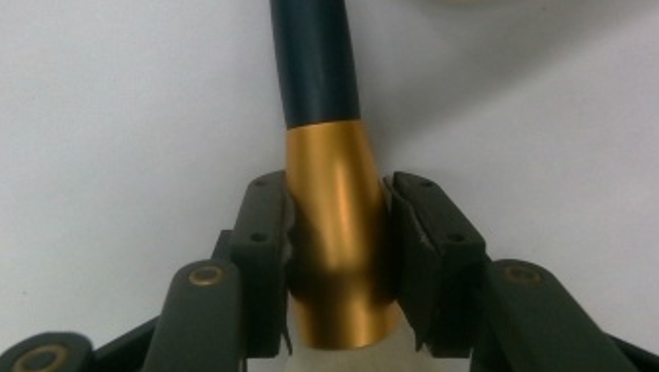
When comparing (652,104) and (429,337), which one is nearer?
(429,337)

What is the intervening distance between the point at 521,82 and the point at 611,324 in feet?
0.24

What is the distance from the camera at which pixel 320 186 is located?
75 mm

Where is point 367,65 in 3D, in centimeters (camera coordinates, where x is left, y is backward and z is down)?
(-0.9, -10.4, -3.0)

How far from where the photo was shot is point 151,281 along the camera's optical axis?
0.348ft

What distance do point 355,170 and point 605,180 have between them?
7.8 cm

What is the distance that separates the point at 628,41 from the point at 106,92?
13.0 cm

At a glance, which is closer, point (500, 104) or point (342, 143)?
point (342, 143)

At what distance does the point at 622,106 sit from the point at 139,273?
0.13 m

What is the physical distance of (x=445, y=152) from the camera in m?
0.11

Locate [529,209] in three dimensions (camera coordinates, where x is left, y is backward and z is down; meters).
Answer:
(-0.052, -0.114, 0.006)

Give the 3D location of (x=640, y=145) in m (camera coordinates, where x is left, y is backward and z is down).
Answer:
(-0.080, -0.115, -0.011)

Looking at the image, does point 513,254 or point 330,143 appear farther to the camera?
point 513,254

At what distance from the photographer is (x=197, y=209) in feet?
0.34

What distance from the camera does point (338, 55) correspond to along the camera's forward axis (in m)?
0.08

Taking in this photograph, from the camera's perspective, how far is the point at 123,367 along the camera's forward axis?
6.4 centimetres

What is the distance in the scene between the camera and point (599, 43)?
10.9 centimetres

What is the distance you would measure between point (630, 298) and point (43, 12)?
16.8cm

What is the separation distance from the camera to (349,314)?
0.07 m

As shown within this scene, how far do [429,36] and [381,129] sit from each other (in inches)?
1.00

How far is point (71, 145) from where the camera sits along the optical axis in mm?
99
